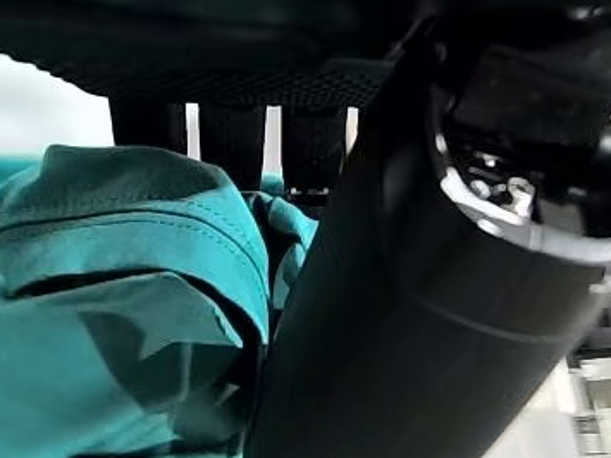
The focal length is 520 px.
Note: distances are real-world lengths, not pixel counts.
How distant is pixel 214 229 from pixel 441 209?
0.050 m

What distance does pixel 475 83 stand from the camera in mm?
68

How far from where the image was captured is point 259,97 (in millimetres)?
93

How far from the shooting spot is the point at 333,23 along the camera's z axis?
0.066 metres

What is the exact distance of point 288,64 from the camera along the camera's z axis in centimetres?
7.7

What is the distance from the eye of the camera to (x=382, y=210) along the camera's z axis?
7.1 centimetres

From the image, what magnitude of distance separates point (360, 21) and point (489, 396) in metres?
0.057

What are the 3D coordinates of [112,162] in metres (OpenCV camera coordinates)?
(-0.040, -0.014, 0.106)

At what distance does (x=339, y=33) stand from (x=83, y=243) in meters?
0.064

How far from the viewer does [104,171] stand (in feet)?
0.346

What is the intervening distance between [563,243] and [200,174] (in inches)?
2.71

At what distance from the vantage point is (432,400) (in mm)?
80

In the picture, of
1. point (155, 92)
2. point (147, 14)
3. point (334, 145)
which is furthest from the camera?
point (334, 145)

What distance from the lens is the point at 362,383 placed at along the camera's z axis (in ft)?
0.268

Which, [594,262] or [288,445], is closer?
[594,262]

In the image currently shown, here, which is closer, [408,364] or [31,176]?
[408,364]

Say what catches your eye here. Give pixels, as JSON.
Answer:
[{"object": "folded teal cloth", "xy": [31, 340]}]

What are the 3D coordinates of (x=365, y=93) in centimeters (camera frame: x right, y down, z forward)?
(1.1, -2.5, 9.4)
